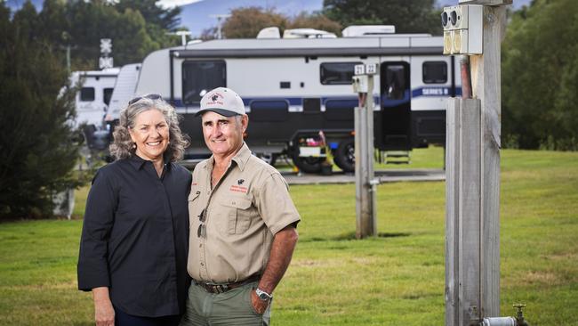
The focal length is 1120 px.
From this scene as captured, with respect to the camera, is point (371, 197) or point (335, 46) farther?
point (335, 46)

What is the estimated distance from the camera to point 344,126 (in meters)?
23.7

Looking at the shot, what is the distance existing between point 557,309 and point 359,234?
500 cm

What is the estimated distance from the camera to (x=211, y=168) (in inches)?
207

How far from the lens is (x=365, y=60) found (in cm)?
2355

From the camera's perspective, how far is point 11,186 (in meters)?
16.1

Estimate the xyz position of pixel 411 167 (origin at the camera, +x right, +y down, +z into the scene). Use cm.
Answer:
(290, 12, 2667)

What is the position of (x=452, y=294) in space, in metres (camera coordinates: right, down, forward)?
(0.78, 0.63, 5.38)

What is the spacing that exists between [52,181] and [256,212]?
1179cm

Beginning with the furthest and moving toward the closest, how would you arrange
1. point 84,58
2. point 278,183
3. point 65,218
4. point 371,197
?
point 84,58 → point 65,218 → point 371,197 → point 278,183

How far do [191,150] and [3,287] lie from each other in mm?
13423

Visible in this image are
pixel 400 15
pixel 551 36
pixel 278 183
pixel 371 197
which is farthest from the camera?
pixel 400 15

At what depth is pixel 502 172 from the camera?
879 inches

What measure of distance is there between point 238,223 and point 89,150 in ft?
78.8

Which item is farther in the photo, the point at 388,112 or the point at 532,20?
the point at 532,20

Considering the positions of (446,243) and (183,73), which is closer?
(446,243)

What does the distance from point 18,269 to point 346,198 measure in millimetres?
7959

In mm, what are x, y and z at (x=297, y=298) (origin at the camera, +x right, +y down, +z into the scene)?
(71, 1132, 9375)

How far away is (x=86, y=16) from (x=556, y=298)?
240ft

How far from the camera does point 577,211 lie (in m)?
15.1

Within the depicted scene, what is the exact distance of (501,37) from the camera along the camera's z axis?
5348 millimetres

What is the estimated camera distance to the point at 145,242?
509 centimetres

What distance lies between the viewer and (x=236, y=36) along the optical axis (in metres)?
54.8
